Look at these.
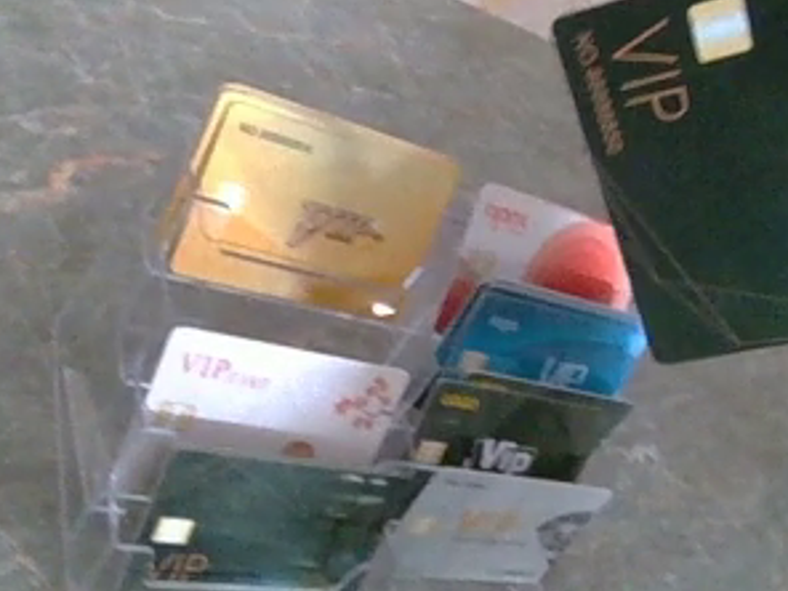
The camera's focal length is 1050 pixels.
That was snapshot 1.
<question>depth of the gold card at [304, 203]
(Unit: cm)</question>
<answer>32.2 centimeters</answer>
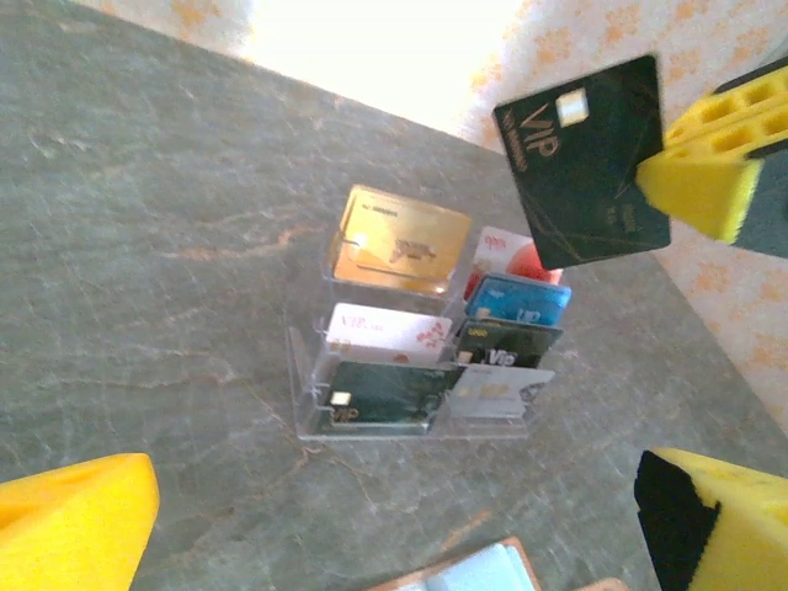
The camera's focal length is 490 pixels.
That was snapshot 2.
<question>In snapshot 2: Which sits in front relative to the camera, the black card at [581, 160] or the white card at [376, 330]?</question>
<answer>the black card</answer>
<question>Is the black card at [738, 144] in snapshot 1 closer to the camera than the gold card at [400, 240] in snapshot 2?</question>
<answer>yes</answer>
